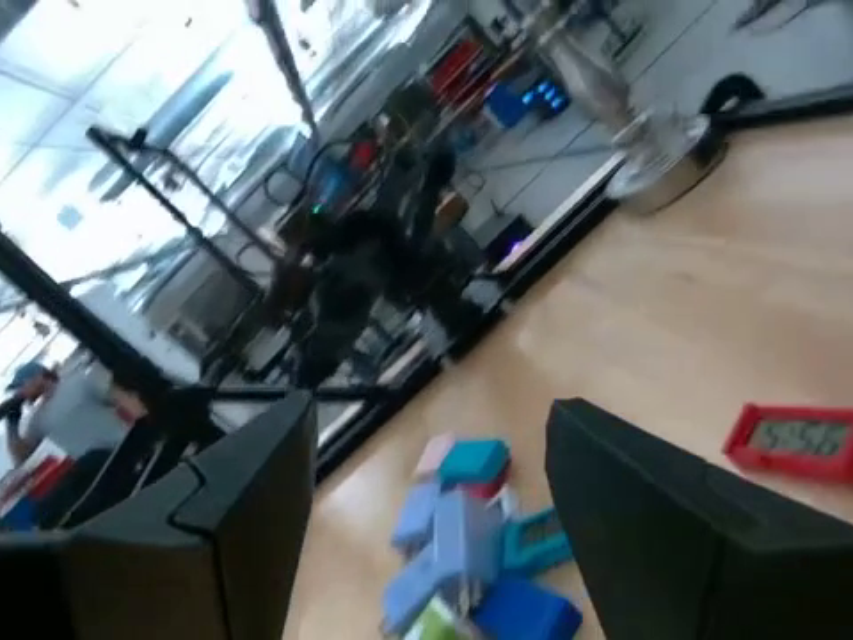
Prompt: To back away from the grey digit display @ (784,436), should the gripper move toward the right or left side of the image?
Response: left

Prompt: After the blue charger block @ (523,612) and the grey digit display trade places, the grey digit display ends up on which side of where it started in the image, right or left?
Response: left

